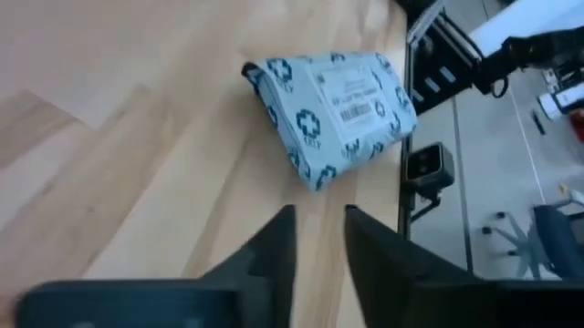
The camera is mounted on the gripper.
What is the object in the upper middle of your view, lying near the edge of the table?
It is a pale packet with a printed pattern and a label on it.

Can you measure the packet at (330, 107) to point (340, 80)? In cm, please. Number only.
3.7

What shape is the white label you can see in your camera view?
The label is roughly rectangular.

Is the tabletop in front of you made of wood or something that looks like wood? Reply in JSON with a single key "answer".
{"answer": "yes"}

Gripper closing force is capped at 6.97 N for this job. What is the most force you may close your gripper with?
6.97 N

